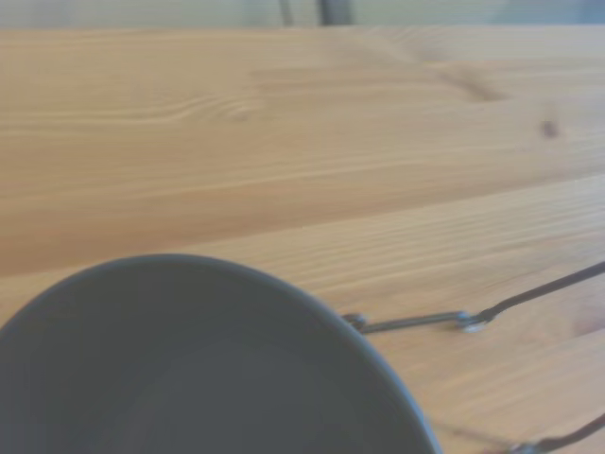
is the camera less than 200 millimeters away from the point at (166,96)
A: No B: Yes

A: No

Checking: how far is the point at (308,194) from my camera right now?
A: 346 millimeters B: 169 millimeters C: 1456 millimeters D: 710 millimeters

A: 346 millimeters

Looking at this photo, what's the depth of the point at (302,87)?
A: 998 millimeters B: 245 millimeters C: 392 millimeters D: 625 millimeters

C: 392 millimeters

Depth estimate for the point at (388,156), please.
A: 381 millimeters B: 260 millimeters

A: 381 millimeters

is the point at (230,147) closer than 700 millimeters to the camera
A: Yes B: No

A: Yes

